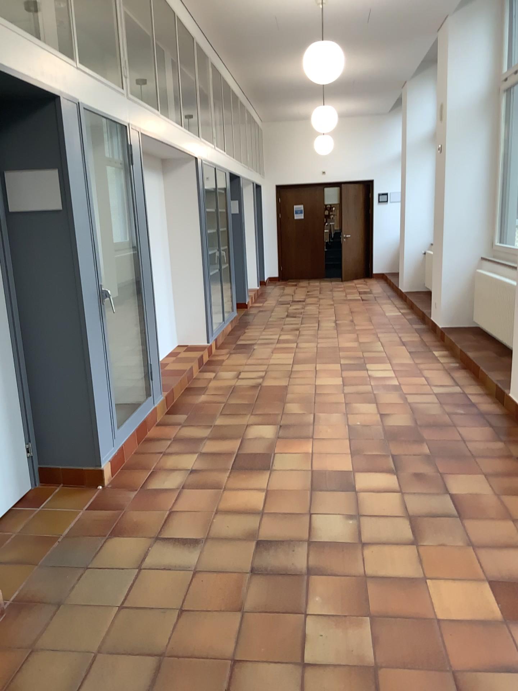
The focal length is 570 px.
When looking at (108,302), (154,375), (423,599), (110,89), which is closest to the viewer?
(423,599)

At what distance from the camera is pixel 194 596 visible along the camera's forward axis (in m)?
2.34

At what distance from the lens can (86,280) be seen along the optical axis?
10.4 ft

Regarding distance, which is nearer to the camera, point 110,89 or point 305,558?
point 305,558

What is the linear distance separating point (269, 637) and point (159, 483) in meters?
1.42

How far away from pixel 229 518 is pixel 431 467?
4.22 ft

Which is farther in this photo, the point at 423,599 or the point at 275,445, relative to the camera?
the point at 275,445

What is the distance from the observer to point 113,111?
365 cm

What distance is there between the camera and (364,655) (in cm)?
201

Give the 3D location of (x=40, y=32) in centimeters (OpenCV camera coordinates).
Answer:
(-146, -205, 385)

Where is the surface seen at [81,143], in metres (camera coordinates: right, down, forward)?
(-1.02, -1.13, 3.31)

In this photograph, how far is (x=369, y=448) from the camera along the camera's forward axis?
373 cm

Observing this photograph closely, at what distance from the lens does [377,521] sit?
2.85 m

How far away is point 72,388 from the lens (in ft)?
10.9

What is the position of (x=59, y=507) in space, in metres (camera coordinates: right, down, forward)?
(-1.07, 0.92, 3.10)

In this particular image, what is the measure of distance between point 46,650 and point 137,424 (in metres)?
2.11

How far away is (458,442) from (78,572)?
2.47 m

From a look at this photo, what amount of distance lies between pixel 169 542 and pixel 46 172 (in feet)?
6.56

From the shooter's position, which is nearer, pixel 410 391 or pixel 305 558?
pixel 305 558

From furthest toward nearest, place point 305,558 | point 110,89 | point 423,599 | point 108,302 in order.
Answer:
point 108,302, point 110,89, point 305,558, point 423,599

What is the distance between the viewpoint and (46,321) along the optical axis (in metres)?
3.21

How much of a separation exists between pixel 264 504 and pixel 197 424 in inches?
53.6

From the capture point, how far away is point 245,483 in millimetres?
3318
